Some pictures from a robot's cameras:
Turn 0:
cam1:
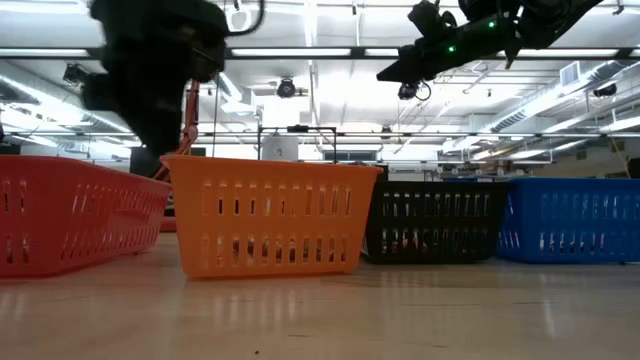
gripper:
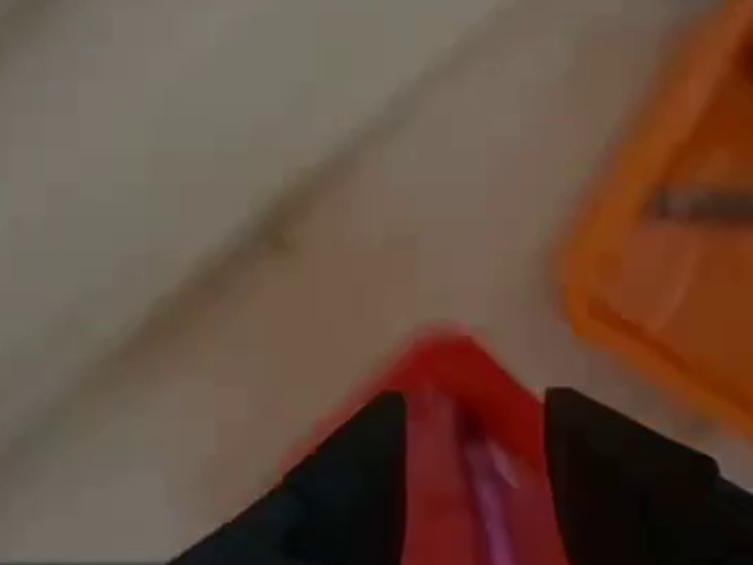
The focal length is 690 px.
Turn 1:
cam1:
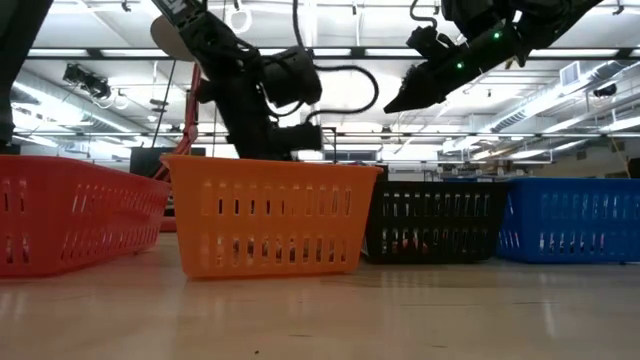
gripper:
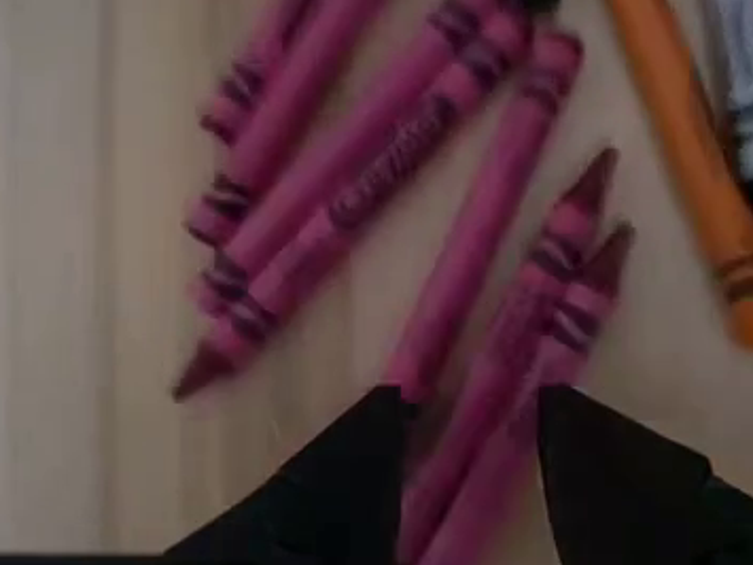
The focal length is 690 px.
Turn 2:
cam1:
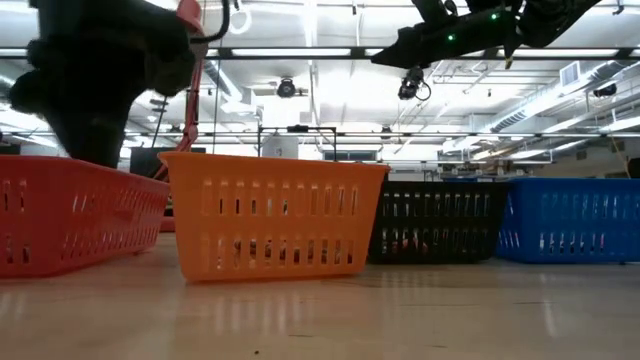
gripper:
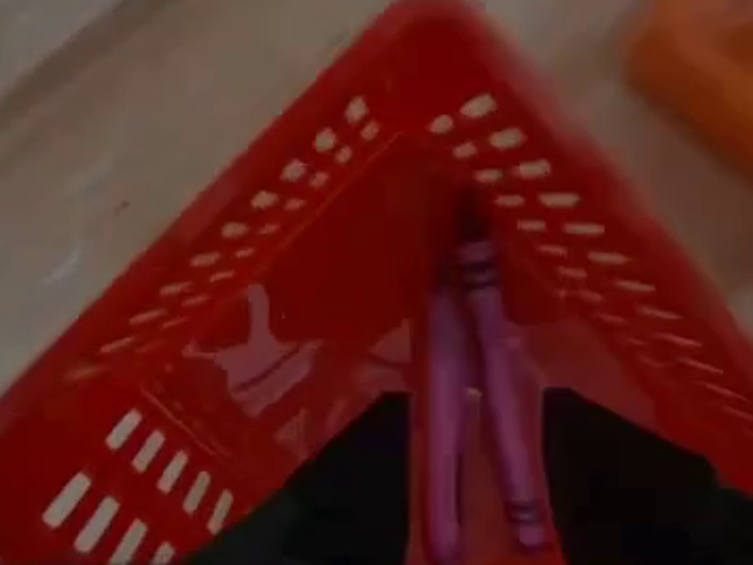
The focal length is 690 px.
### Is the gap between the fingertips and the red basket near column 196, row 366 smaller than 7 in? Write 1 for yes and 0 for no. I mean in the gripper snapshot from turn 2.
1

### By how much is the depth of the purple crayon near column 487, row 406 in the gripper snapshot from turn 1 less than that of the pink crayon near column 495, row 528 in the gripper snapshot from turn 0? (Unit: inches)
2.9 in

